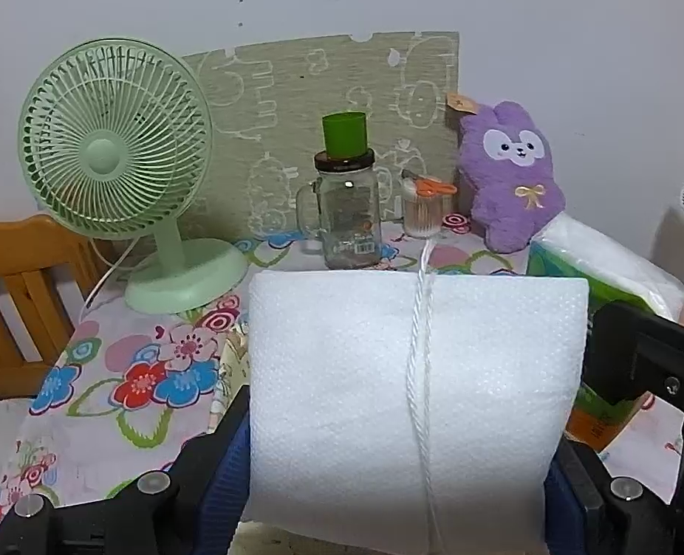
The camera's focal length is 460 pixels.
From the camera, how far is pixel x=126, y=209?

42.0 cm

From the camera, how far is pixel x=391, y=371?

8.9 cm

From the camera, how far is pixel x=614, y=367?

10.3 cm

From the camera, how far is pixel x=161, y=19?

51.4 cm

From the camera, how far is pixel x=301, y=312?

9.9 cm

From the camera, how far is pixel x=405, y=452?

8.5 cm

